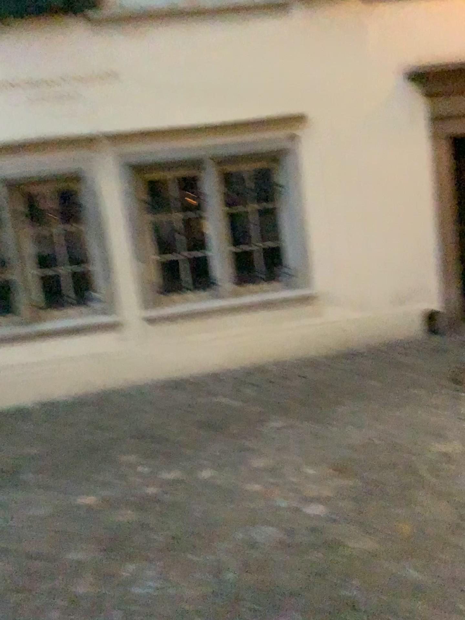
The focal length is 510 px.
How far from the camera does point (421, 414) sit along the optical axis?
3.44 m

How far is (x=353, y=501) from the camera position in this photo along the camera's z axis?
2.44 metres

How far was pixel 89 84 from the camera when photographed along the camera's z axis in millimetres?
4637

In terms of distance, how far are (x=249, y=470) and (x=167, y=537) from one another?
0.66 meters

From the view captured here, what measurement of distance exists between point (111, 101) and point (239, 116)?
3.89 feet

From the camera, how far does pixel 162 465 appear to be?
10.2 feet

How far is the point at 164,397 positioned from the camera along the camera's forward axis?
182 inches

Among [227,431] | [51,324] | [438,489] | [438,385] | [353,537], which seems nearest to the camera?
[353,537]

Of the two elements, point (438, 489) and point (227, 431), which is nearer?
point (438, 489)

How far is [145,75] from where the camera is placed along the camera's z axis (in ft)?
15.5

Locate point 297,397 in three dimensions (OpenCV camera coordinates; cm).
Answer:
(53, 75, 407)

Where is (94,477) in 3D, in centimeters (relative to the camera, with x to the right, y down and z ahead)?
(-80, 102, 302)

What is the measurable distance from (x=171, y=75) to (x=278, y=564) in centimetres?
423

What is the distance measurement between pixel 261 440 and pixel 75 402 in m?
2.40

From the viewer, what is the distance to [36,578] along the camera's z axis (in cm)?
215

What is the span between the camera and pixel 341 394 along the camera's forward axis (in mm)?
3969

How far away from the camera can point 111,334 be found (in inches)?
196

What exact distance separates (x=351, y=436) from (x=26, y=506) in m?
1.92

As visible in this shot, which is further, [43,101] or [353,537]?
[43,101]

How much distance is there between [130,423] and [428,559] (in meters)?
2.34

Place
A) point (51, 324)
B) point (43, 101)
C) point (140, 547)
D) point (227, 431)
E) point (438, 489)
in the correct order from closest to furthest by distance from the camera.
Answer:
point (140, 547) → point (438, 489) → point (227, 431) → point (43, 101) → point (51, 324)

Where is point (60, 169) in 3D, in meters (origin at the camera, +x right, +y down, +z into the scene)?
(-1.57, -1.23, 4.72)

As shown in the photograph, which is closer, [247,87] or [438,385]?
[438,385]
